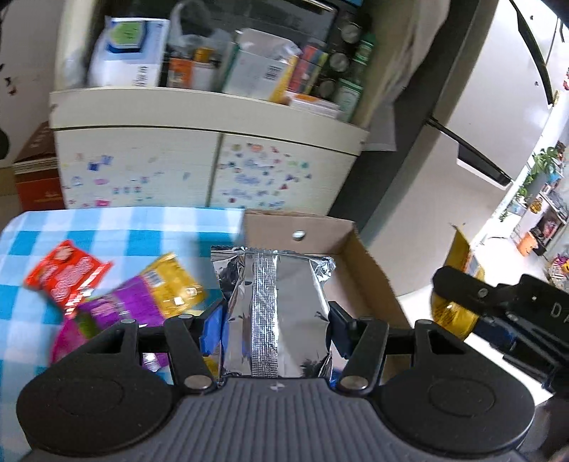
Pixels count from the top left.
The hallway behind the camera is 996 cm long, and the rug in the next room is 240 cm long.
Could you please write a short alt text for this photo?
A black gripper holds a shiny packet near a cardboard box in a home kitchen.
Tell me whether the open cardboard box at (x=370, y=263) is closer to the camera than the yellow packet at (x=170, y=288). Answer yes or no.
no
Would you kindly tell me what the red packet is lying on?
A blue and white checked cloth
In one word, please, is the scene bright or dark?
Bright
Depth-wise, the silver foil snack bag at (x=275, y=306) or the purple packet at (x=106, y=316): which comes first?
the silver foil snack bag
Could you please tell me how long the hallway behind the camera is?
996 cm
